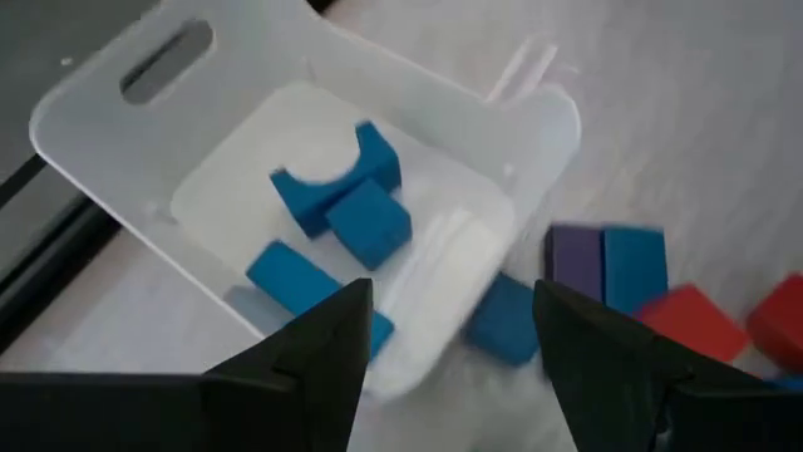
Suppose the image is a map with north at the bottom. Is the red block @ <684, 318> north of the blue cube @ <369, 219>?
yes
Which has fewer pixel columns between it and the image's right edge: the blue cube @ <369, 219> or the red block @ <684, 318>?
the red block
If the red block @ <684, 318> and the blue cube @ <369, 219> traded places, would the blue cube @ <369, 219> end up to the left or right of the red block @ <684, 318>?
right
